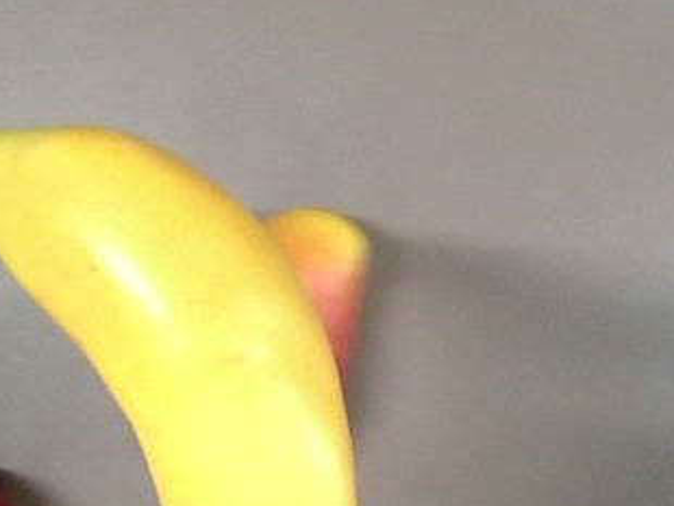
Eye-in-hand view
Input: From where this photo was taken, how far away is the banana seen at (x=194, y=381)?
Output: 126 millimeters
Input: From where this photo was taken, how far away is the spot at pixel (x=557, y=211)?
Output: 367 millimeters
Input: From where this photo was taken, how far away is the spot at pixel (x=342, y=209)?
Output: 372 millimeters
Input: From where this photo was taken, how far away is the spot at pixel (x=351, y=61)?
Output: 373 millimeters
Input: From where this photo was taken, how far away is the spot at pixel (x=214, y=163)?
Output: 376 millimeters
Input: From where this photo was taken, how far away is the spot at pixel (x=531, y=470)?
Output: 365 millimeters
